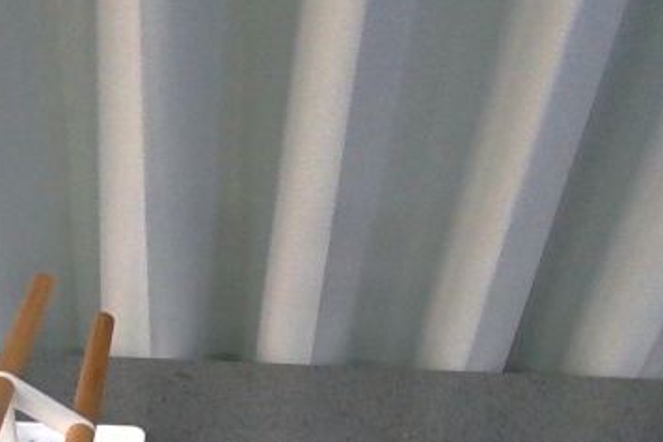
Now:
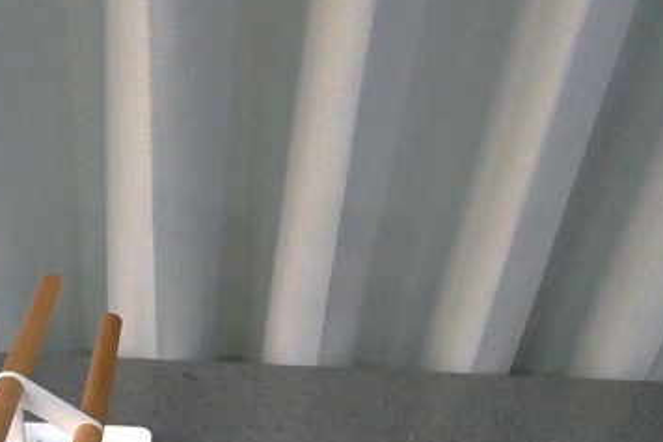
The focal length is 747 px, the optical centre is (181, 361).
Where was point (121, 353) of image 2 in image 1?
[114, 352]
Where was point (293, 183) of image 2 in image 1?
[286, 181]
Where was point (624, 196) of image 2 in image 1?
[617, 193]
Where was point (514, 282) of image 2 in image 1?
[508, 280]
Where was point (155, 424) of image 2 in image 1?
[148, 423]
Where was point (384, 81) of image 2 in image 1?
[376, 78]
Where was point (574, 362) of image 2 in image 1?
[568, 359]
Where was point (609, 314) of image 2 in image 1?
[603, 311]
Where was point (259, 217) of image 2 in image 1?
[252, 215]
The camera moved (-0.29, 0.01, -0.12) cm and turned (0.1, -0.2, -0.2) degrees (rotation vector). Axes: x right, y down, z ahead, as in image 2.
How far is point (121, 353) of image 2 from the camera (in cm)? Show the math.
Same point in image 1: (114, 352)
Lens distortion: small
With the camera's turn undone = (114, 352) rotated by (-0.1, 0.2, 0.2) degrees = (117, 353)
Parallax in x = 117 - 121 = -4 px, too small to triangulate
Estimated depth ~ 69.8 cm
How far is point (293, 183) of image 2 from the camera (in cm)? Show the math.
Same point in image 1: (286, 181)
Lens distortion: small
With the camera's turn undone = (286, 181) rotated by (-0.1, 0.2, 0.2) degrees = (289, 183)
Parallax in x = 289 - 293 = -4 px, too small to triangulate
Estimated depth ~ 60.3 cm
